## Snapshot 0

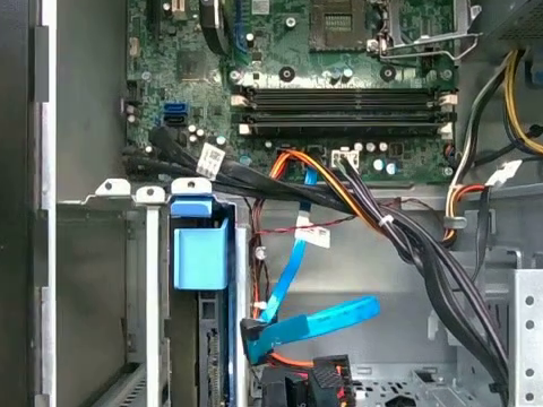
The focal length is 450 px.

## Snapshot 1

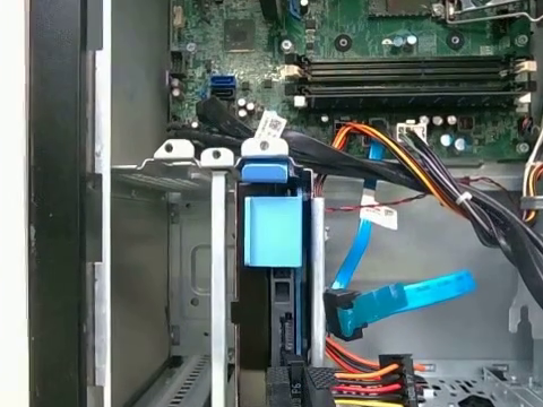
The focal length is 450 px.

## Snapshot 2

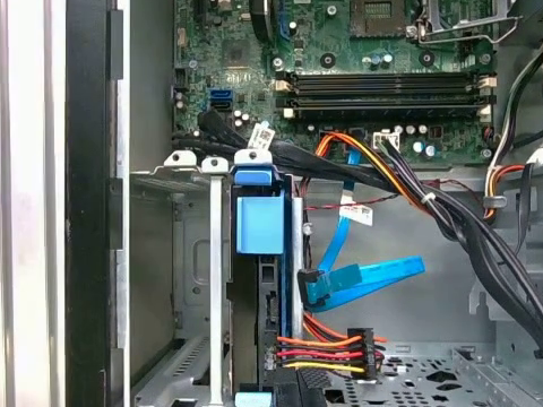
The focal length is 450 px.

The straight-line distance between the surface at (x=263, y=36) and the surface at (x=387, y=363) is twenty-six centimetres.
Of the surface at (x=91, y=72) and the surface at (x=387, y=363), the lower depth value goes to the surface at (x=91, y=72).
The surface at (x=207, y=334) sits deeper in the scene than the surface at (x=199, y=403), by fourteen centimetres.
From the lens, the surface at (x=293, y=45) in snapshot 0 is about thirty-two centimetres away.
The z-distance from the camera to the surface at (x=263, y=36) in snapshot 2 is thirty-two centimetres.
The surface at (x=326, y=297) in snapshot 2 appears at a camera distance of twenty-five centimetres.
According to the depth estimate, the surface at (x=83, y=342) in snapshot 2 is nineteen centimetres from the camera.
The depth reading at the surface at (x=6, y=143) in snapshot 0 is seventeen centimetres.
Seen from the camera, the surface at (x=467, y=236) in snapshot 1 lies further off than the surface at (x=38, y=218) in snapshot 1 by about sixteen centimetres.
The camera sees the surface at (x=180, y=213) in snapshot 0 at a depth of eighteen centimetres.
